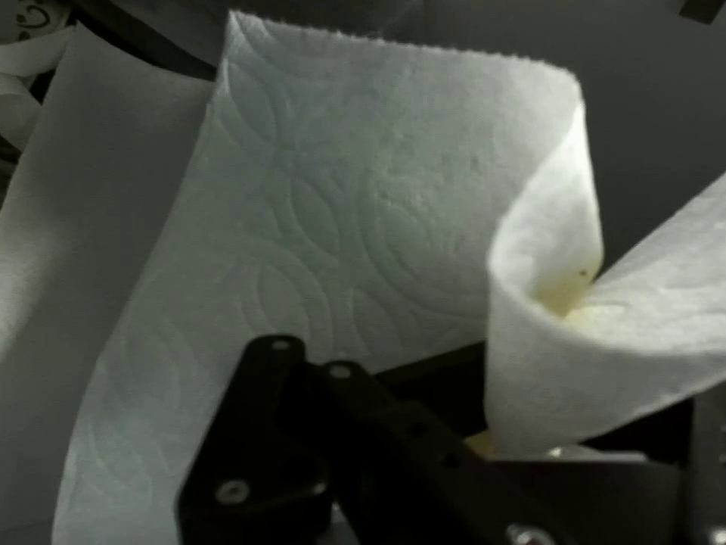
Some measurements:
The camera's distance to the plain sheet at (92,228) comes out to 32.7 cm.
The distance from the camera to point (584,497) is 8.4 cm.
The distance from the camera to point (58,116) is 31.0 cm.
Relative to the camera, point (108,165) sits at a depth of 32.7 cm.
